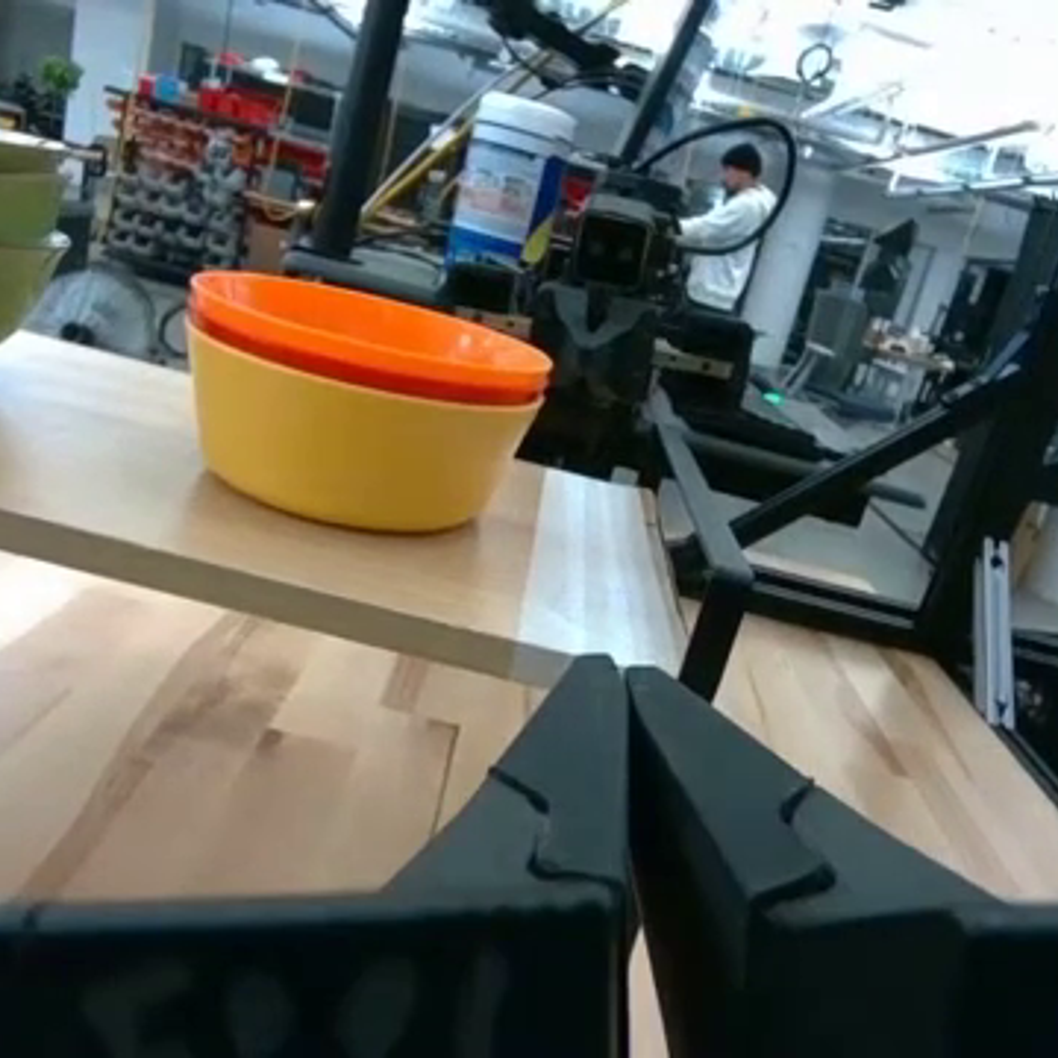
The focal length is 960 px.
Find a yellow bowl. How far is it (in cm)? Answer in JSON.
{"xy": [357, 456], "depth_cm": 27.3}
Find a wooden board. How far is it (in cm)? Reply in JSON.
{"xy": [30, 459], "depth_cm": 28.0}
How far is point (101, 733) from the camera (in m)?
0.392
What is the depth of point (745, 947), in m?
0.063
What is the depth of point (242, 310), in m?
0.266
